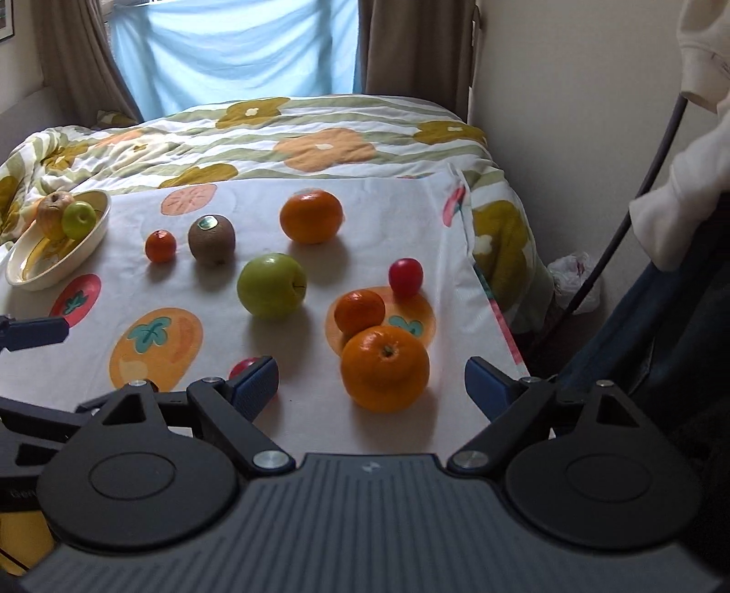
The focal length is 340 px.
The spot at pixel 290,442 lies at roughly 8.0 inches from the camera.
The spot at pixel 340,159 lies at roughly 33.9 inches from the camera.
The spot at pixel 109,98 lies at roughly 48.3 inches from the camera.
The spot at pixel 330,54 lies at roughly 53.8 inches from the camera.
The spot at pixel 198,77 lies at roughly 52.4 inches from the camera.
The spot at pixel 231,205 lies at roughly 15.6 inches from the camera.
